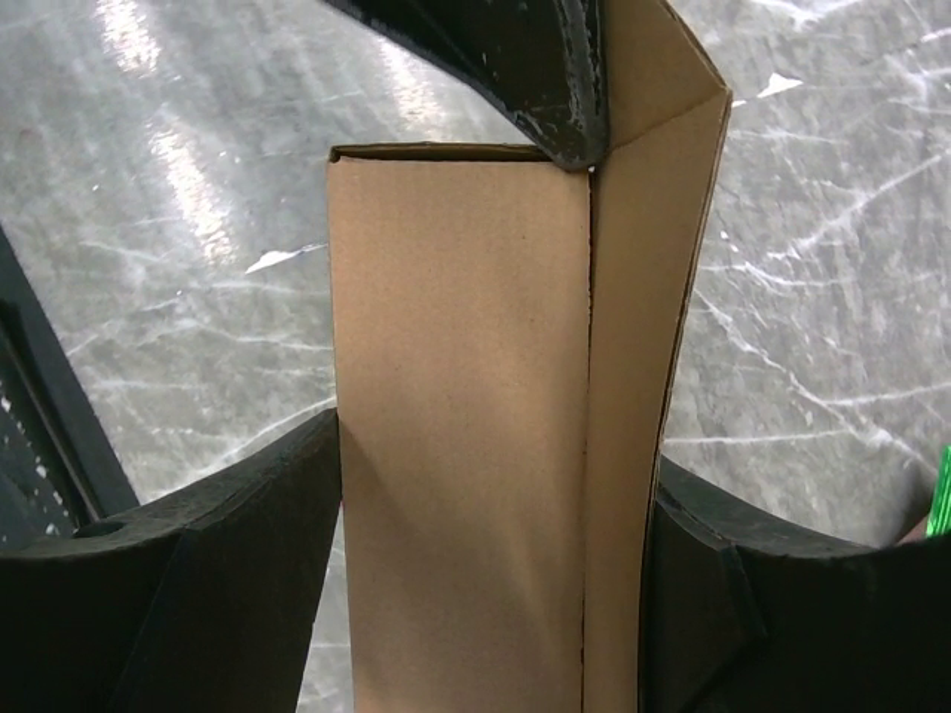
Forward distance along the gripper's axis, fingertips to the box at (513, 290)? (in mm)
Still 16 mm.
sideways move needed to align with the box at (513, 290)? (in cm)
1.1 cm right.
